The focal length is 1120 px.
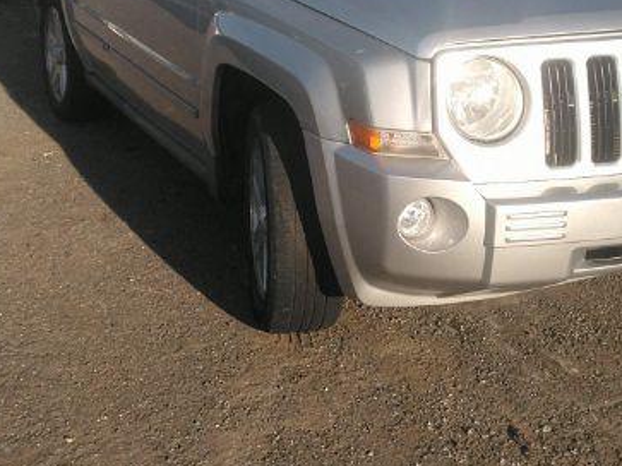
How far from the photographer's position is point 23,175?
19.5ft

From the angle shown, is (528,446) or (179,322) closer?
(528,446)

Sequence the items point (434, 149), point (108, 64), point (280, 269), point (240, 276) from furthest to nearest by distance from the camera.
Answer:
point (108, 64) > point (240, 276) > point (280, 269) > point (434, 149)

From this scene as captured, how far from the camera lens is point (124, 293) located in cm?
451

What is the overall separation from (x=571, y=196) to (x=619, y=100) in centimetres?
34

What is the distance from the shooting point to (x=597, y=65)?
3.21 meters

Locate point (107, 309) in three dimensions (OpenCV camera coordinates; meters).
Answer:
(-0.77, 0.28, 4.37)

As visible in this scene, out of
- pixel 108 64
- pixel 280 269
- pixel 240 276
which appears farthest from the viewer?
pixel 108 64

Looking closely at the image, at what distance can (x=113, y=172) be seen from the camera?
19.7 feet

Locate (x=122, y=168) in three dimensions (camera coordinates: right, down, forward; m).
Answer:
(-1.00, -0.35, 6.06)

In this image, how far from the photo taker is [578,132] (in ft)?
10.5

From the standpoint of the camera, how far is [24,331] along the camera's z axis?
4.20 meters

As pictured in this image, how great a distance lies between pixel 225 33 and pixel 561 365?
64.4 inches

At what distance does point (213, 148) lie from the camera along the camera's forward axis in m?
4.24

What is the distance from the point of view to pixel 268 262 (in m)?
3.87

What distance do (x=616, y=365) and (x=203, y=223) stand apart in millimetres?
2140

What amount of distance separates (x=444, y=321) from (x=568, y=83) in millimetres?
1316

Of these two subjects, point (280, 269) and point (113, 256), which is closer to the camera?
point (280, 269)

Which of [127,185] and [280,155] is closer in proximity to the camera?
[280,155]

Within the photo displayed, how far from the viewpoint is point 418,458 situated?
3.35m

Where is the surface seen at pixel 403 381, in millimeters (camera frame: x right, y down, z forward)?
(311, 490, 3798)

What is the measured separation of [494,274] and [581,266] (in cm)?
28

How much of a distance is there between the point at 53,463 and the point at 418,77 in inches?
60.0
